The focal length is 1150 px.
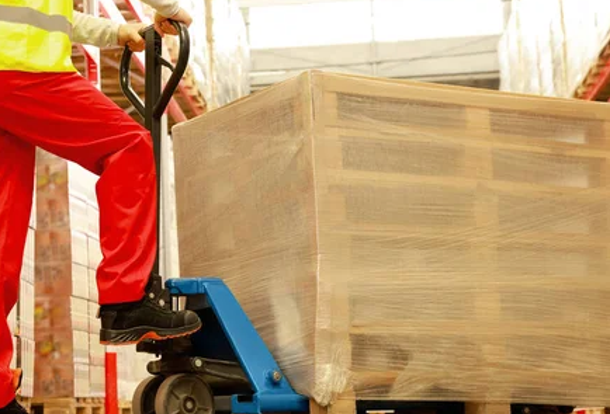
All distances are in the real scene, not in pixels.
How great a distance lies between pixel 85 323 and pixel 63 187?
2.76 ft

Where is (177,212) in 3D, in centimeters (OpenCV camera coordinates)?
(-52, 2, 470)

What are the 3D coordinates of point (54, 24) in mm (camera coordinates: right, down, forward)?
(-760, -553, 3477)

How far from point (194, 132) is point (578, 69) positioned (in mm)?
6635

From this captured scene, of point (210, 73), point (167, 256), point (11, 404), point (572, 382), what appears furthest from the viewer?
point (210, 73)

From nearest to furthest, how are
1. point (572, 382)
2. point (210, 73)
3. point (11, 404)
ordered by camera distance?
point (11, 404), point (572, 382), point (210, 73)

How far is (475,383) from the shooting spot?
13.2ft

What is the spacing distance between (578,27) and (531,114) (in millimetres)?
6351

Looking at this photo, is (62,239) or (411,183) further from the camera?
(62,239)

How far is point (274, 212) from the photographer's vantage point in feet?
13.3

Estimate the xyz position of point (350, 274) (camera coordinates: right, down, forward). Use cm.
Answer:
(16, 23, 389)

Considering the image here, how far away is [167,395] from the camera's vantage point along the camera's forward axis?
3809mm

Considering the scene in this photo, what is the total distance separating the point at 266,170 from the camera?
413cm

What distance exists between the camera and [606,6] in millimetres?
9125

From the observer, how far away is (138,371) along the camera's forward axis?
835 centimetres

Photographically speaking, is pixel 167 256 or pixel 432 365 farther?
pixel 167 256

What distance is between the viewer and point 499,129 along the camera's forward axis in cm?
426

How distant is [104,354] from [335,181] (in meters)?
3.86

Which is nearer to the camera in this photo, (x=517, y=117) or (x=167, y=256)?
(x=517, y=117)

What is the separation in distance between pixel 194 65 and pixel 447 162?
6667mm

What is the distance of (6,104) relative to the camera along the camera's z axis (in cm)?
342

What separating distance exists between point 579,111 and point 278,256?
1.33 m

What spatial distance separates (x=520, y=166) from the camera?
4.26 metres
